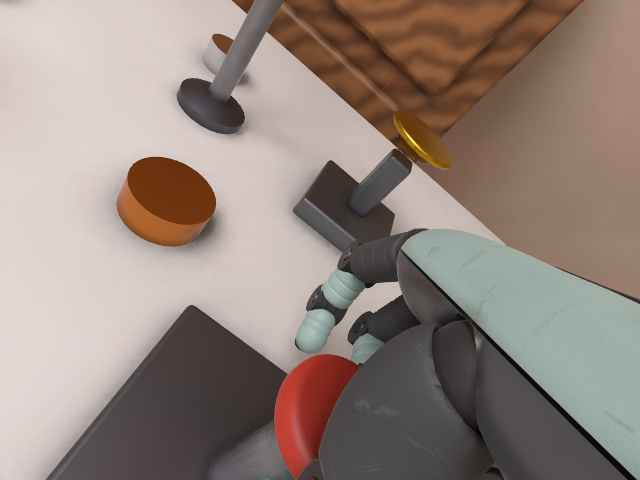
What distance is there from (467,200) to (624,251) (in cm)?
45.6

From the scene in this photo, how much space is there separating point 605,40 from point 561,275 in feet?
3.59

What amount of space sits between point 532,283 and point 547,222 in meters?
1.23

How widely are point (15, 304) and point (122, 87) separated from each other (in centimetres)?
17.3

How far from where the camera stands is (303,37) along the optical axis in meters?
0.55

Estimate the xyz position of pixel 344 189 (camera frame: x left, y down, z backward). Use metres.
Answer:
(-0.021, -0.043, -0.332)

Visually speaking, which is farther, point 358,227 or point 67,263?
point 358,227

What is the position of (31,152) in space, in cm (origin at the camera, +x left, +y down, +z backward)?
(14.6, -4.4, -19.8)

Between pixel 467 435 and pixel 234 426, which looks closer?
pixel 467 435

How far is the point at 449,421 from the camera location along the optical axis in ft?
0.22

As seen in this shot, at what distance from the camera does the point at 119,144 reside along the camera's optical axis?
9.31 inches

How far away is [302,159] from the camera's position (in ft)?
1.17

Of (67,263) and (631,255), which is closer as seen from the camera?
(67,263)

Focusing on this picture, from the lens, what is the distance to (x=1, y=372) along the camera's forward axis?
140 millimetres

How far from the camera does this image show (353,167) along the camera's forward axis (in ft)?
1.35

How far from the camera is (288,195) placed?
1.018 ft

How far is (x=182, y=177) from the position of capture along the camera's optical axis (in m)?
0.22

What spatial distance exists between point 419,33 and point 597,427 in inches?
21.95

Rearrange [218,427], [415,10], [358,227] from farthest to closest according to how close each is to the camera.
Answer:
[415,10] > [358,227] > [218,427]

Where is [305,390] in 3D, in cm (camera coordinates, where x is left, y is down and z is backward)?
(0.4, 4.1, -10.7)

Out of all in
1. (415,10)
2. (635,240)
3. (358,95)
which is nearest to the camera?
(415,10)

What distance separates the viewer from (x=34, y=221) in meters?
0.18

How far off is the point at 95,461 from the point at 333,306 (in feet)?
0.33
